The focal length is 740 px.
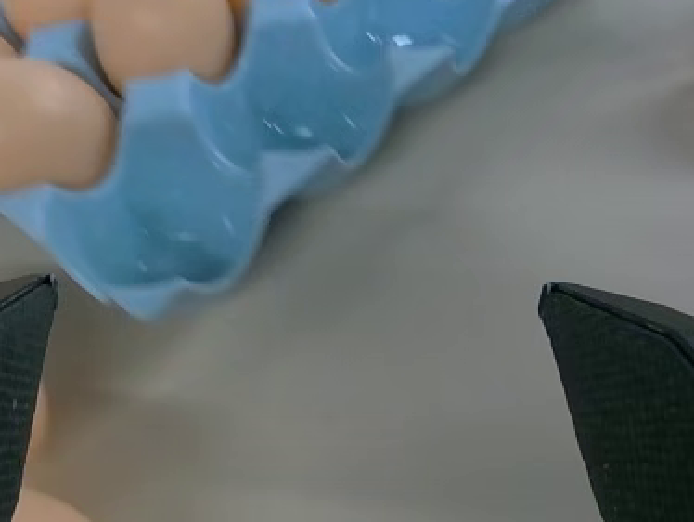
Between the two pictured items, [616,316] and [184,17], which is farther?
[184,17]

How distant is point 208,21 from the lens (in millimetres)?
177

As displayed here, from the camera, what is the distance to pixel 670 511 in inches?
3.09

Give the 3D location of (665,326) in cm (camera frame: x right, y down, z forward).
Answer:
(3.3, 0.7, 8.2)

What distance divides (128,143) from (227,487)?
3.12 inches

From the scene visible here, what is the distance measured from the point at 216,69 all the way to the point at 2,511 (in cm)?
13.0

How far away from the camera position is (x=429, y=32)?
210mm

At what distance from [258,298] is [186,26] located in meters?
0.068

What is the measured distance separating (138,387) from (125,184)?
4.7 centimetres

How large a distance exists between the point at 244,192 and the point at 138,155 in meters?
0.026

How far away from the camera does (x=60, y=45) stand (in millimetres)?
174

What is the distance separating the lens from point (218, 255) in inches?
6.68

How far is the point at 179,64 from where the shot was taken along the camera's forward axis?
0.174 meters

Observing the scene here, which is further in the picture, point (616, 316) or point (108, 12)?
point (108, 12)

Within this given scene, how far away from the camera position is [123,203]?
0.165m

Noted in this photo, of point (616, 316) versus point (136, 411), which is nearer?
point (616, 316)

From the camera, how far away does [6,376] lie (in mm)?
79

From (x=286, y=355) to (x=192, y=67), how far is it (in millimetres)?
74

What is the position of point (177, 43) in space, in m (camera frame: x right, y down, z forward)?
(-0.041, -0.052, 0.172)

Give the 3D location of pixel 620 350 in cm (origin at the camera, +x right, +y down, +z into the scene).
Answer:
(3.1, 1.0, 8.8)

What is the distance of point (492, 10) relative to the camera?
0.213 meters
